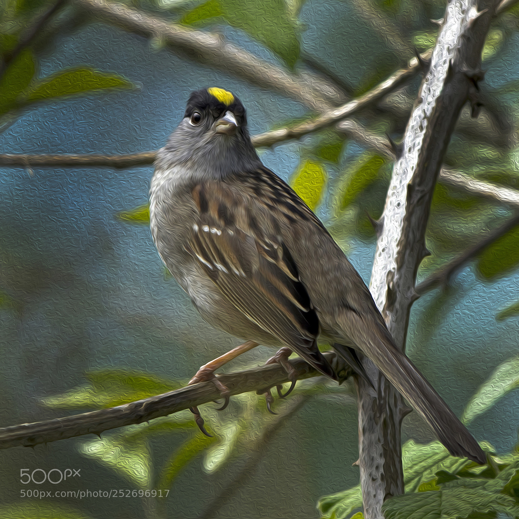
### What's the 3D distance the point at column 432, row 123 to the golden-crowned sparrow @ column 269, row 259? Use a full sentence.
The Euclidean distance from the point at column 432, row 123 to the golden-crowned sparrow @ column 269, row 259 measures 3.1 inches.

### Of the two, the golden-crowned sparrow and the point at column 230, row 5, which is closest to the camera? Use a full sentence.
Comparing the golden-crowned sparrow with the point at column 230, row 5, the nearer to the camera is the golden-crowned sparrow.

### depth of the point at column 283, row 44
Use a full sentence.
The point at column 283, row 44 has a depth from the camera of 13.3 inches.

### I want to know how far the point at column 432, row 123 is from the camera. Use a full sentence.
From where the picture was taken, the point at column 432, row 123 is about 11.7 inches away.

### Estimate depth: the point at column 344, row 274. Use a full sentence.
The camera is separated from the point at column 344, row 274 by 11.5 inches.

